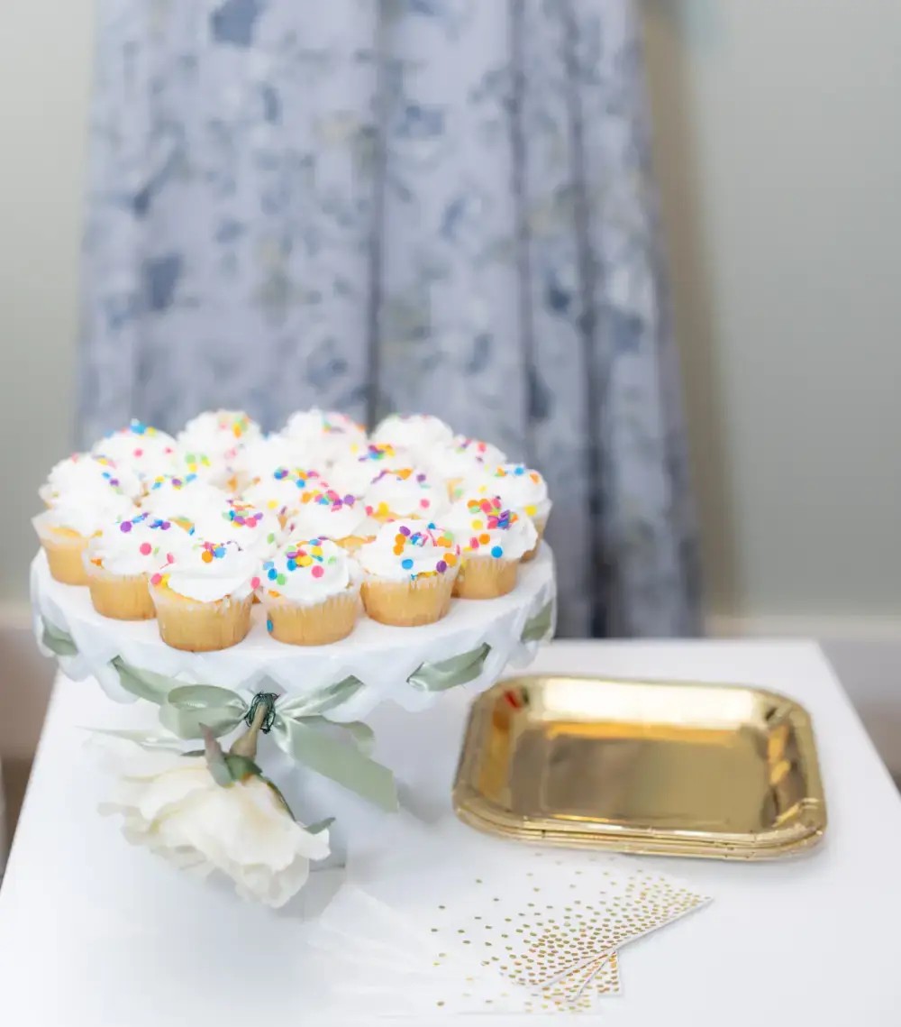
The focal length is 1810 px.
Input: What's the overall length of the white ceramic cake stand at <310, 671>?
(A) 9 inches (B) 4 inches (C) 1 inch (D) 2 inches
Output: A
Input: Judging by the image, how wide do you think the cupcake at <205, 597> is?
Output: 2 inches
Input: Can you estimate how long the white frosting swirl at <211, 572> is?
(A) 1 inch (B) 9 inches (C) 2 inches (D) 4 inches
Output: C
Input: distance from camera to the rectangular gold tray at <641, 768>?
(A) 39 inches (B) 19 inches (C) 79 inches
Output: A
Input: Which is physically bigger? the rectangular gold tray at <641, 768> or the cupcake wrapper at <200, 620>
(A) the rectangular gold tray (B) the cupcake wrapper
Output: A
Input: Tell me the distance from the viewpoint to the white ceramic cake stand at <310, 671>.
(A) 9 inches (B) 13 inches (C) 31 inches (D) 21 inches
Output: C
